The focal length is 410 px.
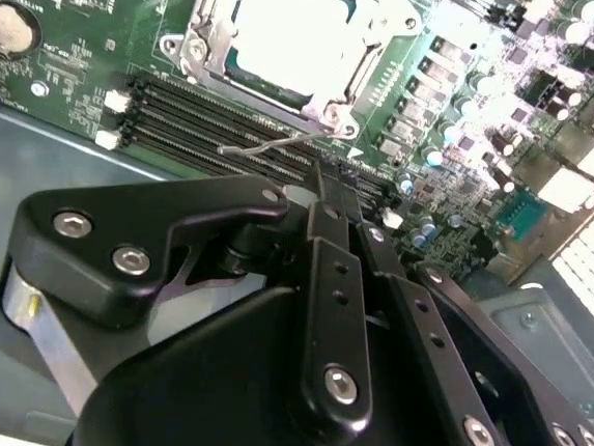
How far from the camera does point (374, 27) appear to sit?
177 millimetres

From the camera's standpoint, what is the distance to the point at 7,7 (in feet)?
0.565

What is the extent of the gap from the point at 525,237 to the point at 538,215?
0.014 metres

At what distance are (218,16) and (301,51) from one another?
0.038m

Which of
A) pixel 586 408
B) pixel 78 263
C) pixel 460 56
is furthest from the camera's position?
pixel 460 56

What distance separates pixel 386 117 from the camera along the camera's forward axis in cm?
20.4

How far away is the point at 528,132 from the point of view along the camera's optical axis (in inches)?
8.17

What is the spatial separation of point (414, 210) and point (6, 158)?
203mm

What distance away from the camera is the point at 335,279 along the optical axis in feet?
0.285

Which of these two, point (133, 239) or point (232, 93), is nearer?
point (133, 239)

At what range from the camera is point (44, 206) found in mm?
72

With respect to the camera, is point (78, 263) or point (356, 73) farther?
point (356, 73)

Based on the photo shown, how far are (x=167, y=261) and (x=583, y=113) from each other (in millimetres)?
214

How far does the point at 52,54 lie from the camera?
7.42 inches

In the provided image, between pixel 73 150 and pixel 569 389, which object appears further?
pixel 73 150

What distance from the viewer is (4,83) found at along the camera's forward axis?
0.196 meters

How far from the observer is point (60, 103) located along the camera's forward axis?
0.201 meters

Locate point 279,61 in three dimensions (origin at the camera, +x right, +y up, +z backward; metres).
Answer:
(-0.008, 0.072, -0.182)

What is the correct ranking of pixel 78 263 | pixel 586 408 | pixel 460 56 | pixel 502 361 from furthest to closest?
pixel 460 56 > pixel 586 408 > pixel 502 361 > pixel 78 263

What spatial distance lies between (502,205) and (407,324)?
17.6 centimetres

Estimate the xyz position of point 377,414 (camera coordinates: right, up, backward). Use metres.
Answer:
(0.014, -0.032, -0.070)

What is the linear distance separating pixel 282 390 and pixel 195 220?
41 millimetres

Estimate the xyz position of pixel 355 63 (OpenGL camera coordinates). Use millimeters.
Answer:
(26, 72, -184)
